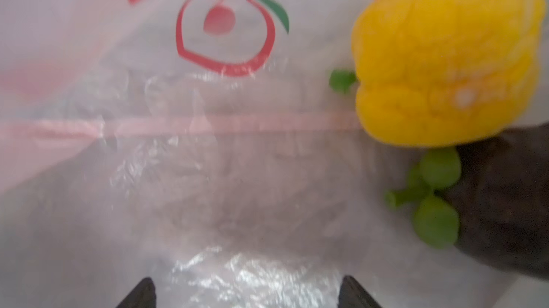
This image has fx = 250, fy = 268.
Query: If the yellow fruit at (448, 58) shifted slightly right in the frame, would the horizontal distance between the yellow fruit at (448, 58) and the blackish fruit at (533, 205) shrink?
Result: yes
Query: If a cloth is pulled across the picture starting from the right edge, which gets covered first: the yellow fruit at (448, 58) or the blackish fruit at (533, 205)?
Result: the blackish fruit
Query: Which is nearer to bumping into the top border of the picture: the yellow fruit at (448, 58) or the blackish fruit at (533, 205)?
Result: the yellow fruit
